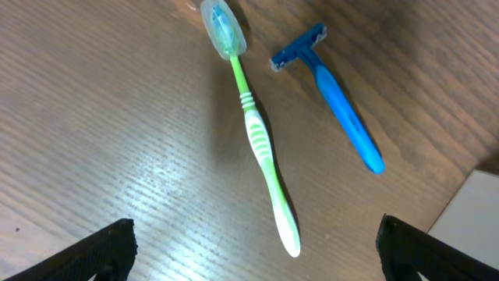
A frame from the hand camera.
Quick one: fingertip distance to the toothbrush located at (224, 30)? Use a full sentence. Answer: The gap between the jaw tips and the toothbrush located at (224, 30) is about 4.8 inches.
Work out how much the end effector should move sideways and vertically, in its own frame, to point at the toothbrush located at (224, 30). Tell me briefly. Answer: Move the gripper 0.7 inches left and 2.5 inches up.
